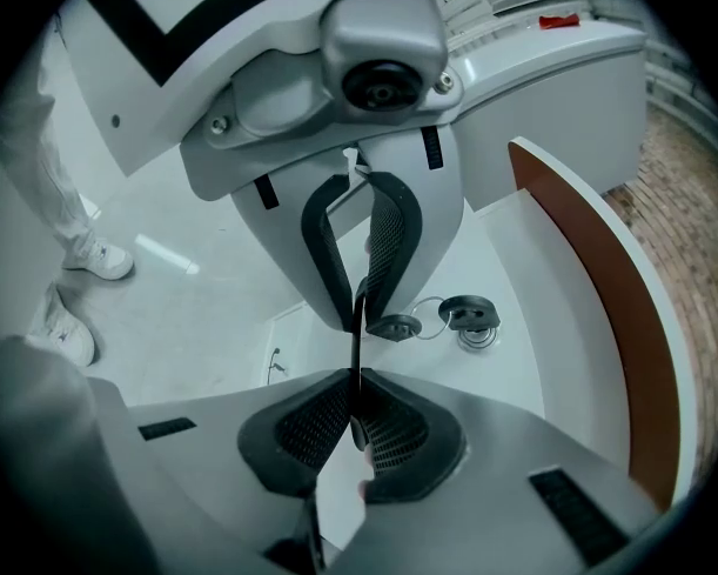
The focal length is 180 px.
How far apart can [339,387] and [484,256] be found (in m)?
0.19

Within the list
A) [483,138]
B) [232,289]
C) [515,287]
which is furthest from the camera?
[232,289]

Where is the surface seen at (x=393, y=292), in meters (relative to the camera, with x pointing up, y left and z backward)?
(-0.003, -0.022, -0.111)

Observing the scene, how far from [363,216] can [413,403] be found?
56.7 centimetres

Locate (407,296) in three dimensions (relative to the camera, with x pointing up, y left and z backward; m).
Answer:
(-0.006, -0.032, -0.115)

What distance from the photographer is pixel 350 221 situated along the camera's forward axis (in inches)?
22.54

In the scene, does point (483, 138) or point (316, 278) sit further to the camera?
point (483, 138)

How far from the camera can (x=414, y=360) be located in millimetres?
187

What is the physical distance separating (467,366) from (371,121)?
19.3cm

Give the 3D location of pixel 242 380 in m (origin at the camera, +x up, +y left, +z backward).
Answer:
(-0.287, 0.353, -0.452)

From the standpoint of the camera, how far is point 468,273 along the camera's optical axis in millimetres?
180

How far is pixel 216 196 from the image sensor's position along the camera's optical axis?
6.7 cm

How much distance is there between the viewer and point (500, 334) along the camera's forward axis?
0.14m

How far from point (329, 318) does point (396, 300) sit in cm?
4.6

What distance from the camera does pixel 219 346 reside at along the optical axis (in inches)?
17.75

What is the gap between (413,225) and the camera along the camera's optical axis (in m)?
0.09

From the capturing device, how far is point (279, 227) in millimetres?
86

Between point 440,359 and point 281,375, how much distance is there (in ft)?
1.19

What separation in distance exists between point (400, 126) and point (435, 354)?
0.19m

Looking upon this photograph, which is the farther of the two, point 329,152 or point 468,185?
point 468,185

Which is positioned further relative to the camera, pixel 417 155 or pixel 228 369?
pixel 228 369

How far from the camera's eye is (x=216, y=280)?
51.0cm

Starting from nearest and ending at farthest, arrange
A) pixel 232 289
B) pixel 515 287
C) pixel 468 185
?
1. pixel 515 287
2. pixel 468 185
3. pixel 232 289
